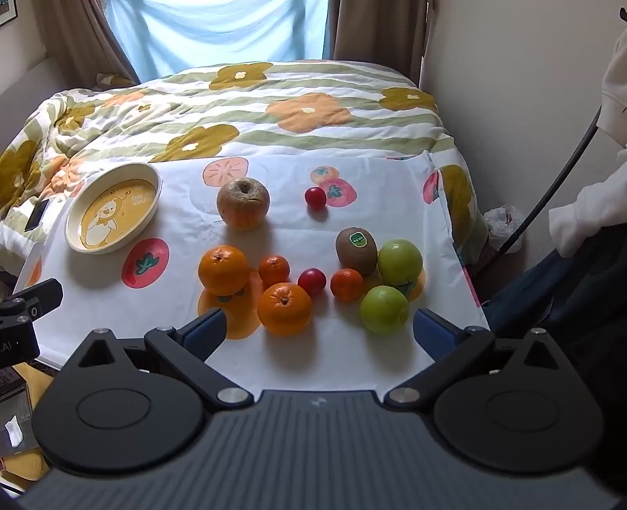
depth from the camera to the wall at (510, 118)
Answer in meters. ~0.729 meters
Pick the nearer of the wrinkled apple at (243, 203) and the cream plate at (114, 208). the wrinkled apple
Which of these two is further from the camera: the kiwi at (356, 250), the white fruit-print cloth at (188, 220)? the white fruit-print cloth
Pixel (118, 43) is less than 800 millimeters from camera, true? no
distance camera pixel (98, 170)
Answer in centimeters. ~78.3 centimeters
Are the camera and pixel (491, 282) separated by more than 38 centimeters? yes
